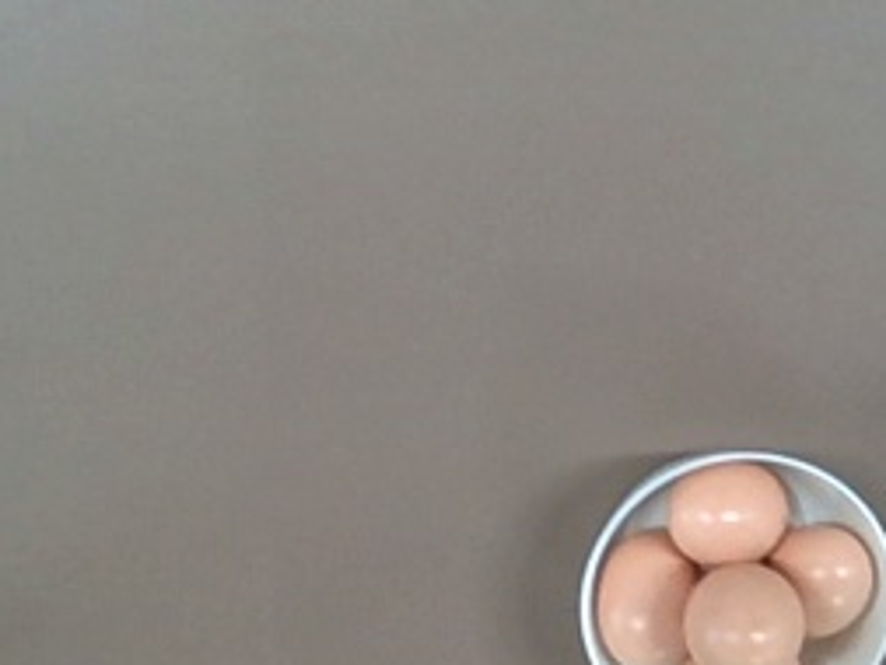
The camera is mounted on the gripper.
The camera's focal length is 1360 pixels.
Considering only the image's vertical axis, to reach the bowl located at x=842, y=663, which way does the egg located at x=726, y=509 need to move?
down

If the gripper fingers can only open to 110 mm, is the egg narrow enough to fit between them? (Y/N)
Y

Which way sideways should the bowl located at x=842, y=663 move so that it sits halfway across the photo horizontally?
left

